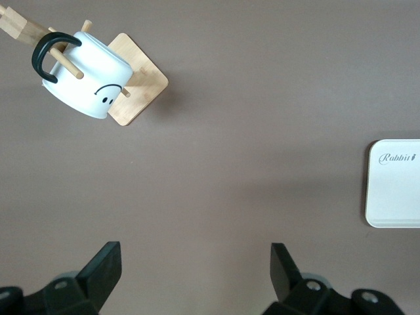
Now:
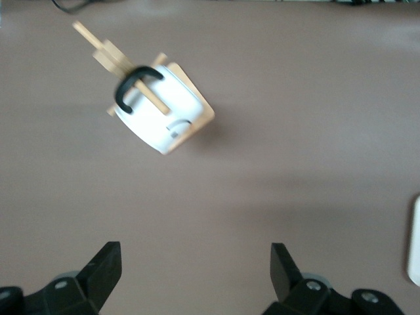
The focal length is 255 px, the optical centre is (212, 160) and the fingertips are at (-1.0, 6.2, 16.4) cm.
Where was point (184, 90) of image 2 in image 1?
[103, 53]
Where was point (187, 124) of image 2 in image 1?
[117, 88]
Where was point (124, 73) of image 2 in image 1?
[37, 41]
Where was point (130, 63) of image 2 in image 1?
[41, 31]
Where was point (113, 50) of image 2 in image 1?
[16, 17]
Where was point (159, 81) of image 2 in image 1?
[77, 47]
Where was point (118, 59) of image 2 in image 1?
[22, 25]
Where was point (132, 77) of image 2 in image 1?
[46, 45]
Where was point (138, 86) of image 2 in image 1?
[51, 53]
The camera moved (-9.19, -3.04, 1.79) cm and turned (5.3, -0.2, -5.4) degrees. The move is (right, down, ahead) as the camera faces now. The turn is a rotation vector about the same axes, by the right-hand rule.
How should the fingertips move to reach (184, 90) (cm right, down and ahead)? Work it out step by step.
Same point in image 1: (103, 53)
Lens distortion: small
Corrected for the turn = (103, 53) rotated by (-5.3, 0.2, 5.4) degrees = (117, 71)
Shift in x = 117 − 184 = -67 px
Pixels from centre = 117 − 212 = -95 px
Depth = (focal length × move right − pixels from centre × move ahead) ÷ shift = (255 × (-9.19) − (-95) × 1.79) ÷ (-67) = (-2343.45 − (-170.05)) ÷ (-67) = -2173.4 ÷ (-67) = 32.4 cm
Right of the camera = (x − centre x) × depth ÷ focal length = (184 − 212) × 32.4 ÷ 255 = -3.6 cm
Down from the camera = (y − centre y) × depth ÷ focal length = (90 − 160) × 32.4 ÷ 255 = -8.9 cm
From the fingertips = (right, down, depth) − fingertips = (-3.6, -8.9, 32.4) − (-1.0, 6.2, 16.4) = (-2.6, -15.1, 16.0) cm
Between the fingers? no
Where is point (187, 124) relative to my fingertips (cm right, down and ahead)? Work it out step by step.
Same point in image 1: (117, 88)
Lens distortion: small
Corrected for the turn = (117, 88) rotated by (-5.3, 0.2, 5.4) degrees = (126, 105)
Shift in x = 126 − 187 = -61 px
Pixels from centre = 126 − 212 = -86 px
Depth = (focal length × move right − pixels from centre × move ahead) ÷ shift = (255 × (-9.19) − (-86) × 1.79) ÷ (-61) = (-2343.45 − (-153.94)) ÷ (-61) = -2189.51 ÷ (-61) = 35.9 cm
Right of the camera = (x − centre x) × depth ÷ focal length = (187 − 212) × 35.9 ÷ 255 = -3.5 cm
Down from the camera = (y − centre y) × depth ÷ focal length = (124 − 160) × 35.9 ÷ 255 = -5.1 cm
From the fingertips = (right, down, depth) − fingertips = (-3.5, -5.1, 35.9) − (-1.0, 6.2, 16.4) = (-2.5, -11.3, 19.5) cm
Between the fingers? no
